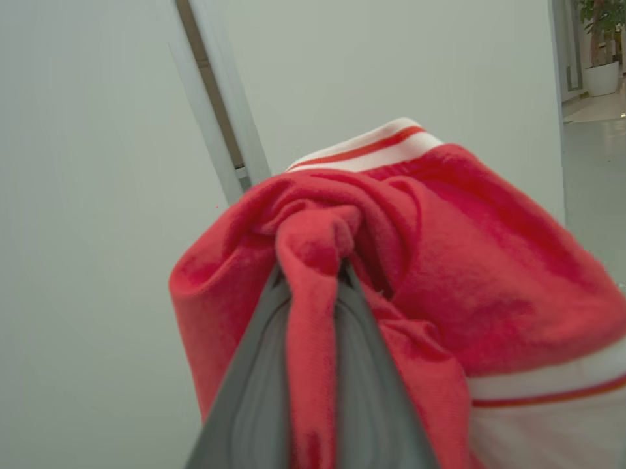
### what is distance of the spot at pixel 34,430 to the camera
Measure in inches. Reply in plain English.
The camera's distance to the spot at pixel 34,430 comes out to 17.3 inches.

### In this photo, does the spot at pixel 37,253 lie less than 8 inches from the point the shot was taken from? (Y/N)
N.

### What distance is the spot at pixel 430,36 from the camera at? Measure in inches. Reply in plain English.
Looking through the camera, the spot at pixel 430,36 is about 26.3 inches away.

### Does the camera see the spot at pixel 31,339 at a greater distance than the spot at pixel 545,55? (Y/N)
N.

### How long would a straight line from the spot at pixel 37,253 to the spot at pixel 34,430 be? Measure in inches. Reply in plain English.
Measured point to point, the spot at pixel 37,253 and the spot at pixel 34,430 are 10.5 inches apart.

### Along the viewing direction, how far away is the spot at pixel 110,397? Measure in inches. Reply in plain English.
Relative to the camera, the spot at pixel 110,397 sits at a depth of 19.0 inches.

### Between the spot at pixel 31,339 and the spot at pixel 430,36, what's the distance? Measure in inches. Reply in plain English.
The 3D distance between the spot at pixel 31,339 and the spot at pixel 430,36 comes to 35.3 inches.

